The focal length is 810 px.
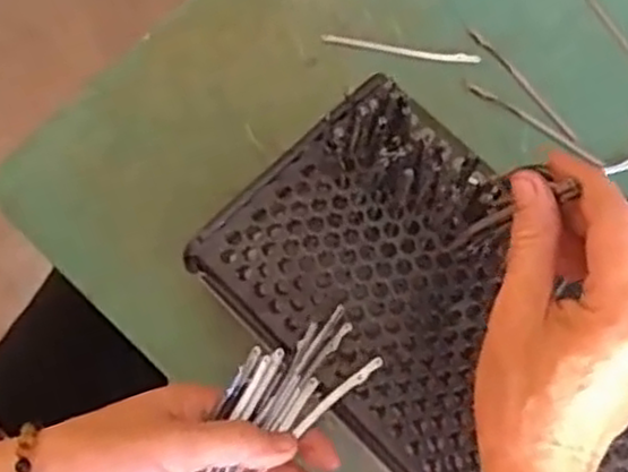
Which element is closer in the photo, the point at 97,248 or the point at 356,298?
the point at 356,298

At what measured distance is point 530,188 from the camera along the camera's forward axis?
1.076 feet

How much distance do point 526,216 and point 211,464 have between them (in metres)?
0.169

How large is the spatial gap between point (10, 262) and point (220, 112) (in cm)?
71.9

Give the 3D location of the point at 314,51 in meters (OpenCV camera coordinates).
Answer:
(0.000, -0.123, 0.543)

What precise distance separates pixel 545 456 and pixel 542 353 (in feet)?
0.126

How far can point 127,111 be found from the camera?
20.72 inches

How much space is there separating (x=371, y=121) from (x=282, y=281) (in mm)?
91

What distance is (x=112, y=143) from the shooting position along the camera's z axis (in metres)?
0.519

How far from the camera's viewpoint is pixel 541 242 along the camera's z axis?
322 millimetres

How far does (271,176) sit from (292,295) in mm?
66

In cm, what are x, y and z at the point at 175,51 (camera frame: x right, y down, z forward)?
(-9.2, -12.3, 54.4)

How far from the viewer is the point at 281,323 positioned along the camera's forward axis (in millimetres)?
399

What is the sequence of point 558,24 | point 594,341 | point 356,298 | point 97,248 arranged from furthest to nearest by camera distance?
point 558,24 > point 97,248 > point 356,298 > point 594,341

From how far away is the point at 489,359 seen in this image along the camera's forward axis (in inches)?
12.63

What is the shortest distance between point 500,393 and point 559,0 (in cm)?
34.1

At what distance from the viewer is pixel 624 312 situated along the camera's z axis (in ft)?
0.945

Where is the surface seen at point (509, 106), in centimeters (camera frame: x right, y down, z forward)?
(12.8, -8.4, 53.2)

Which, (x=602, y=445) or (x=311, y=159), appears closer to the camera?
(x=602, y=445)

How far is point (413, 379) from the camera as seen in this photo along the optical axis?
405 mm

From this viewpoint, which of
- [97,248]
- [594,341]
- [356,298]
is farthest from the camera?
[97,248]

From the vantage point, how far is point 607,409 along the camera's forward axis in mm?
301

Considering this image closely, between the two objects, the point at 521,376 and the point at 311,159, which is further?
the point at 311,159
